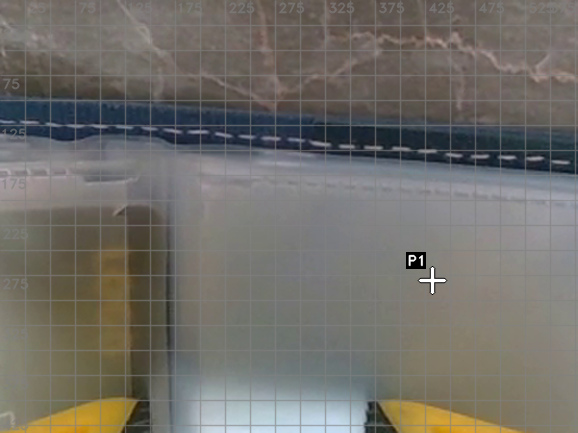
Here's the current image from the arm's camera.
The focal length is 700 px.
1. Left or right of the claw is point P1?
Right
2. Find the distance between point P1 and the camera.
83 mm
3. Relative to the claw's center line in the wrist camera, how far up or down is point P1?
Up 24 mm
